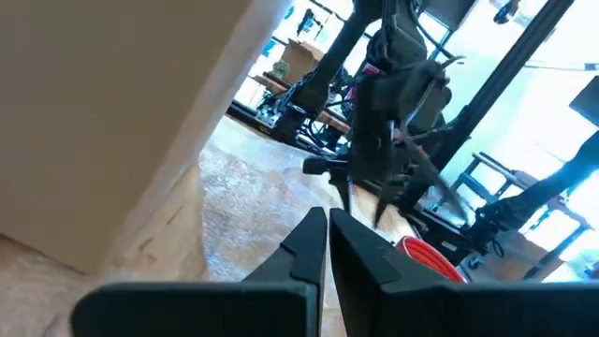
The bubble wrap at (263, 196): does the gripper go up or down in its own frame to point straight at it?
down
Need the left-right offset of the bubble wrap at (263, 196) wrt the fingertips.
left by 0.069 m
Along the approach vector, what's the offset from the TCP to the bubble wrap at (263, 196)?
0.318 m
